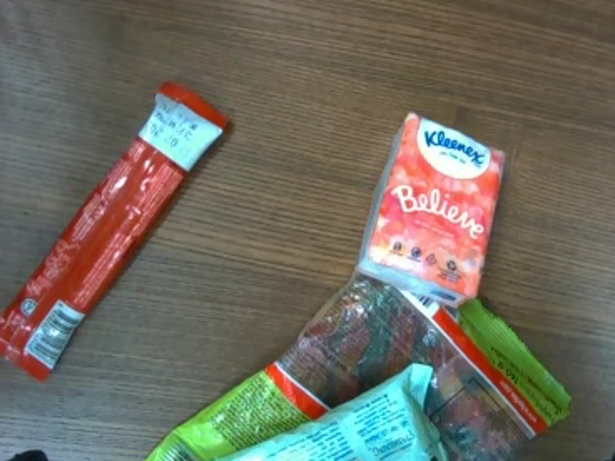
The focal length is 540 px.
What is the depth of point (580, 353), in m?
0.29
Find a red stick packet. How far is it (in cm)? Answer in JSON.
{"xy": [27, 336], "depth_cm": 25.1}
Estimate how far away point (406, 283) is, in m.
0.24
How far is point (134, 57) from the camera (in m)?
0.25
